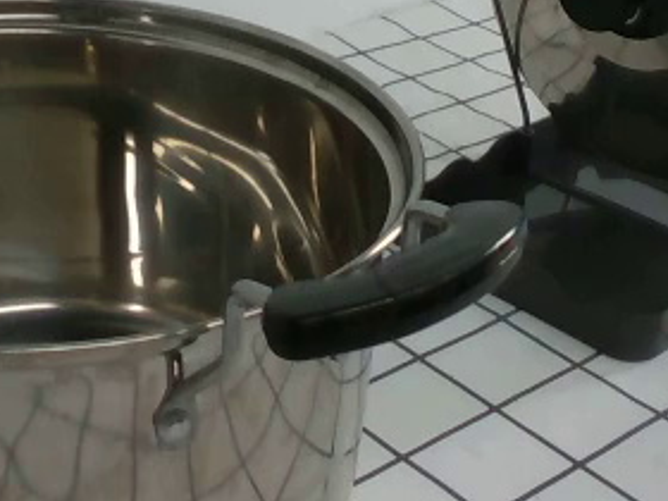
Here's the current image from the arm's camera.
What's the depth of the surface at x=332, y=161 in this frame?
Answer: About 46.5 cm.
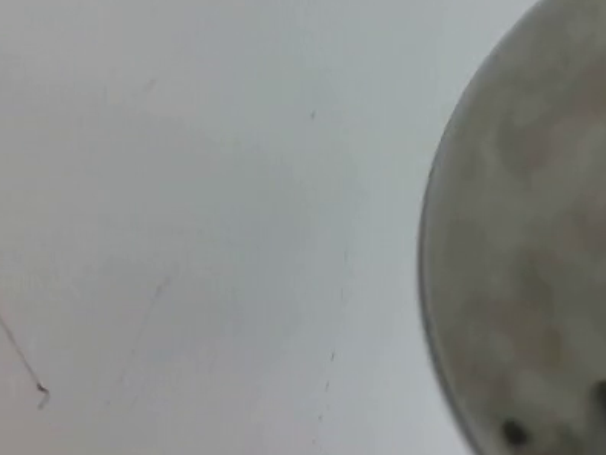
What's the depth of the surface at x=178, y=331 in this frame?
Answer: About 40.6 cm.
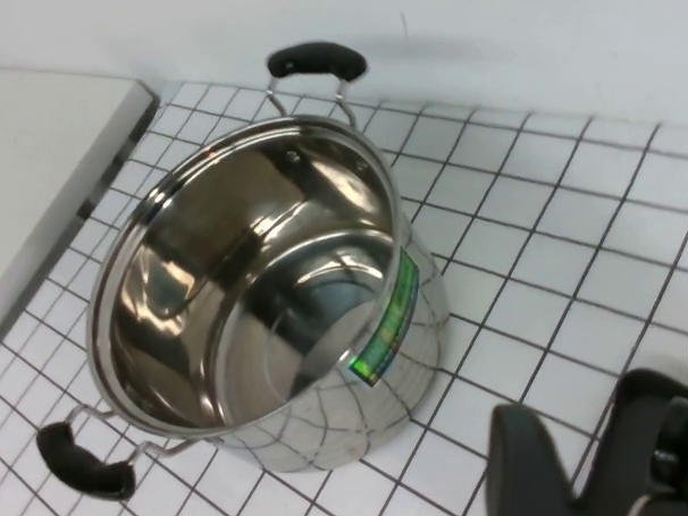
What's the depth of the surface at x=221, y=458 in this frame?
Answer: About 51.9 cm.
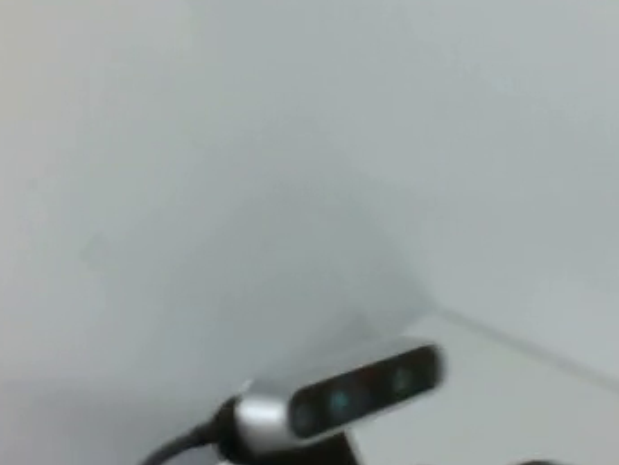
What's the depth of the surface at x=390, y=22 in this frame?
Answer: About 82.2 cm.
